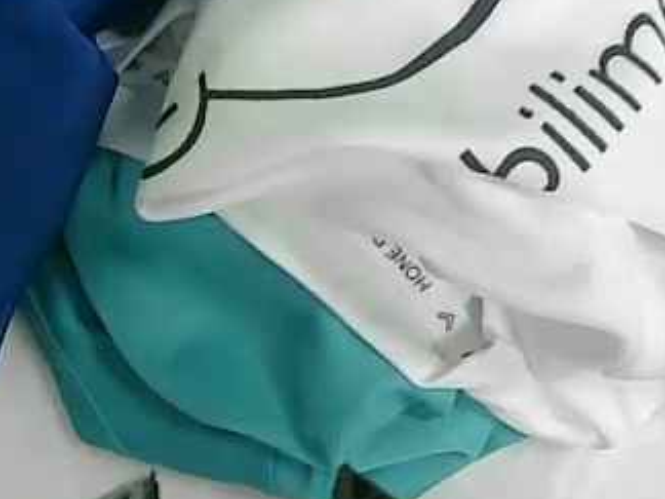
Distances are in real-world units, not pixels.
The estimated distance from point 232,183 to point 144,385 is 10 cm.
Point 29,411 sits 28 cm from the camera.
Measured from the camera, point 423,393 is 23 cm away.
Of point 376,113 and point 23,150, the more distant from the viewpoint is point 23,150.
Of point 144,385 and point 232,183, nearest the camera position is point 232,183.
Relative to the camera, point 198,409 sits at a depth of 25 cm.
